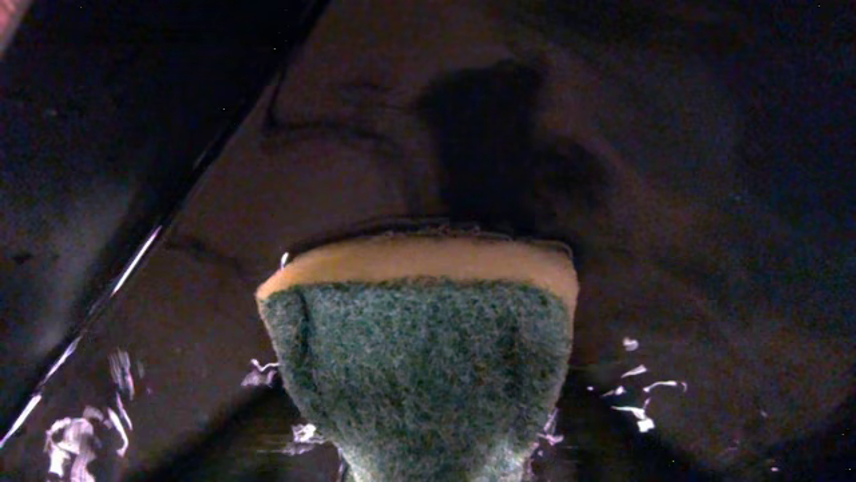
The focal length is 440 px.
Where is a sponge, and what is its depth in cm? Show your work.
Pixel: (420, 322)
Endpoints: (280, 358), (567, 358)
Apparent size = 567 − 280 = 287 px
Real size ≈ 5.4 cm
Distance from the camera = focal length × real size ÷ apparent size = 440 × 5.4 ÷ 287 = 8.3 cm
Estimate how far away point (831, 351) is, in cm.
9.4
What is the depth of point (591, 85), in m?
0.085
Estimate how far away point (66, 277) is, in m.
0.085
